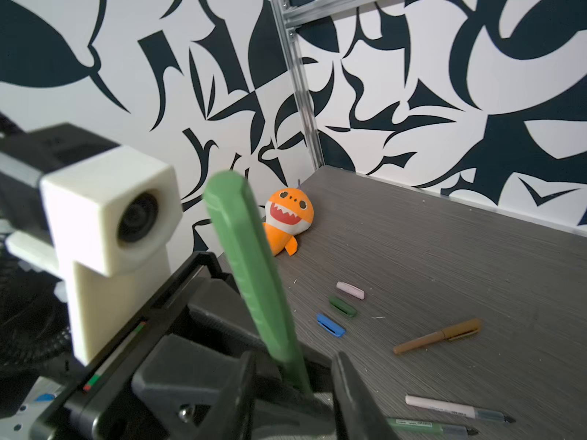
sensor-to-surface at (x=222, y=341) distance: 12 centimetres
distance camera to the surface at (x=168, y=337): 11 centimetres
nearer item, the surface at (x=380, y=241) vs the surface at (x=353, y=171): the surface at (x=380, y=241)
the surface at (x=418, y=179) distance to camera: 66 centimetres
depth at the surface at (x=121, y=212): 7 centimetres
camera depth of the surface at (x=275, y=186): 84 centimetres
